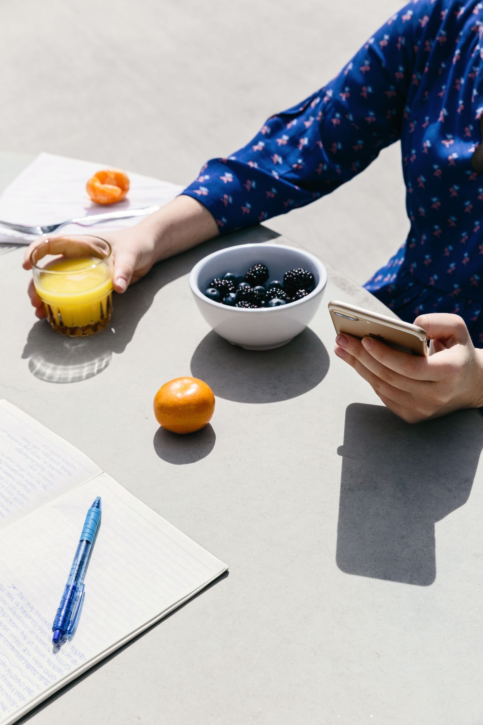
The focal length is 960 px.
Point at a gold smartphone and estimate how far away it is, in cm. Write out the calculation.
Location: (377, 328)
Endpoints: (329, 310), (426, 345)
Size in pixels = sqrt((426 - 329)^2 + (345 - 310)^2) = 103 px
Physical size ≈ 9.2 cm
Distance = focal length * physical size / size in pixels = 960 * 9.2 / 103 = 85.7 cm
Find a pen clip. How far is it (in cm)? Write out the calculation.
Location: (76, 613)
Endpoints: (69, 636), (84, 585)
Size in pixels = sqrt((84 - 69)^2 + (636 - 585)^2) = 53 px
Physical size ≈ 4.2 cm
Distance = focal length * physical size / size in pixels = 960 * 4.2 / 53 = 76.1 cm
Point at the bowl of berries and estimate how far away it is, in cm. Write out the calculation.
Location: (258, 293)
Endpoints: (194, 296), (323, 290)
Size in pixels = sqrt((323 - 194)^2 + (296 - 290)^2) = 129 px
Physical size ≈ 13.8 cm
Distance = focal length * physical size / size in pixels = 960 * 13.8 / 129 = 102.7 cm
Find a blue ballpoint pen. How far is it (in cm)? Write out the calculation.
Location: (76, 578)
Endpoints: (56, 644), (98, 496)
Size in pixels = sqrt((98 - 56)^2 + (644 - 496)^2) = 154 px
Physical size ≈ 12.5 cm
Distance = focal length * physical size / size in pixels = 960 * 12.5 / 154 = 77.9 cm
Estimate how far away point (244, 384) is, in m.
0.998
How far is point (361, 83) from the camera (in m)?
1.203
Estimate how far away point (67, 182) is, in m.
1.379
